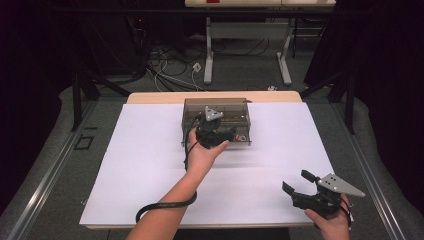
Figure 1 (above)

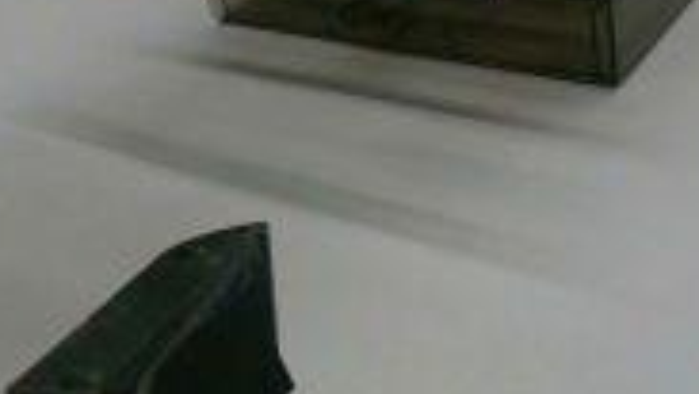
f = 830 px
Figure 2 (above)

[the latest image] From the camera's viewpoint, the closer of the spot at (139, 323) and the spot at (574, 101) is the spot at (139, 323).
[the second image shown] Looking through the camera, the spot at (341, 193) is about 0.312 m away.
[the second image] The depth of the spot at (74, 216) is 0.344 m.
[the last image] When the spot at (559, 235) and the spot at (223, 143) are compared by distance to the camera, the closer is the spot at (559, 235).
